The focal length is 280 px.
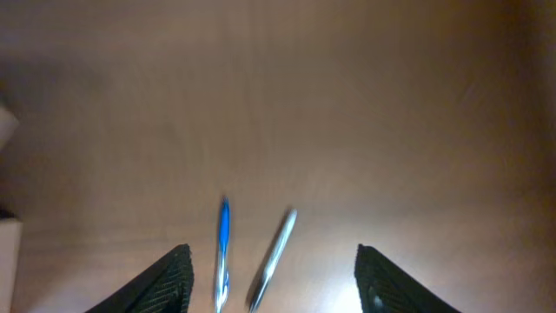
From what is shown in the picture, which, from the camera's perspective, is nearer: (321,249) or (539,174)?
(321,249)

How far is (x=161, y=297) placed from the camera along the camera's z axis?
0.230 ft

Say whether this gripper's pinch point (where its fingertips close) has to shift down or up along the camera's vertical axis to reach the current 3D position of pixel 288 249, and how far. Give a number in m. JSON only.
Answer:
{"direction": "down", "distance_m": 0.087}

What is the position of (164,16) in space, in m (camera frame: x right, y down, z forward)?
(-0.152, -0.190, 0.383)

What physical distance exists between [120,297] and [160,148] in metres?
0.33

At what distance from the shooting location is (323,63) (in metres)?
0.40

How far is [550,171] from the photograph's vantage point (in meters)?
0.41

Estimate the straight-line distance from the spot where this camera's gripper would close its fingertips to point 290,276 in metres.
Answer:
0.30

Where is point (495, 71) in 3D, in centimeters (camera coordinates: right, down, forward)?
(33.2, -12.7, 42.1)

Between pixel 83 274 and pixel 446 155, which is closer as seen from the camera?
pixel 83 274

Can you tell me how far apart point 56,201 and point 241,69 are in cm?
28.8

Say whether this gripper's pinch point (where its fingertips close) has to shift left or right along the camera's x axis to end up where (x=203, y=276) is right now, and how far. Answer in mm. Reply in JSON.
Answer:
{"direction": "left", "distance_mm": 91}

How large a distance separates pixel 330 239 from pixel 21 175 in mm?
401

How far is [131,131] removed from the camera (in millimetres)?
365

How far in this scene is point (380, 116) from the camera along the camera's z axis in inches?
15.65

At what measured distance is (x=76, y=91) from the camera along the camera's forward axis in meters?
0.36

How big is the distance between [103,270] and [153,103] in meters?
0.22

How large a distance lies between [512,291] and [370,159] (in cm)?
27.3

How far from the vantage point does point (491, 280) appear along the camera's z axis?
39.1 cm

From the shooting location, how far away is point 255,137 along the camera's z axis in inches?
14.91

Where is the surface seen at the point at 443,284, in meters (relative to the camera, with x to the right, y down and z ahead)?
(0.231, 0.177, 0.384)

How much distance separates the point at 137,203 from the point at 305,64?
289mm

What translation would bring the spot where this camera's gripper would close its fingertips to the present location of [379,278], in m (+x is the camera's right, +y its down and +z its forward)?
(0.028, -0.002, -0.020)

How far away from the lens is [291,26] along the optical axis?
0.40 metres
